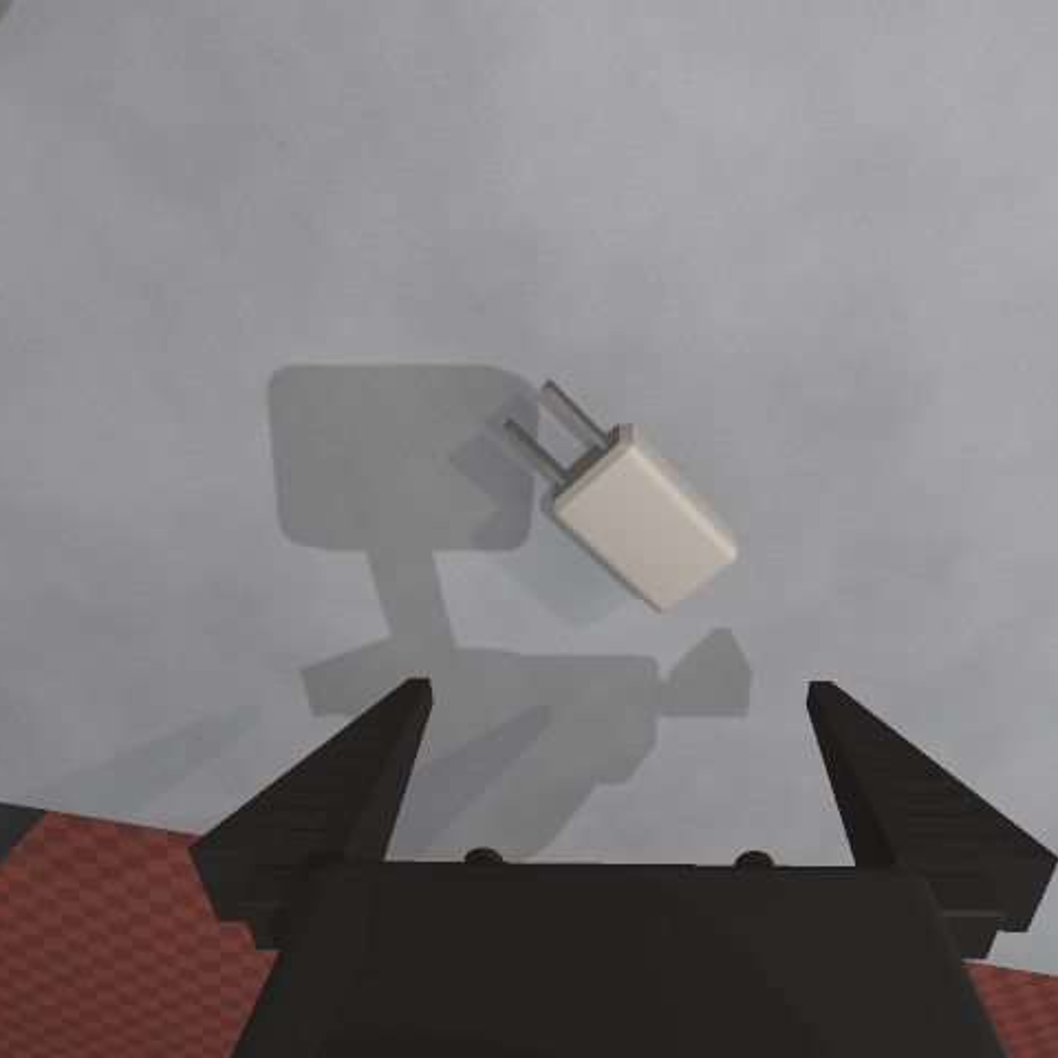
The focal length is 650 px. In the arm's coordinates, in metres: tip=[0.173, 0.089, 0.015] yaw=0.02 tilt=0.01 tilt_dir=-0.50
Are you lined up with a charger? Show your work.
Charger: pixel (633, 510)
Going straight down, the gripper lands at: (617, 574)
Offset right in the image ≈ 0.004 m
Offset up in the image ≈ 0.027 m
Image right, in the arm's axes = (cos(yaw), sin(yaw)) = (cos(0.02), sin(0.02)) = (1.000, 0.020)
Image up, in the arm's axes = (-sin(yaw), cos(yaw)) = (-0.020, 1.000)
Move = offset right · image right + offset up · image up = 0.004 · (1.000, 0.020) + 0.027 · (-0.020, 1.000) = (0.003, 0.027) m
Goal = tip + move = (0.173, 0.089) + (0.003, 0.027) = (0.176, 0.116) m
Length of the move = √(0.003² + 0.027²) = 0.027 m
Lined up (within 0.02 m)? 0.027 ≥ 0.02, so no
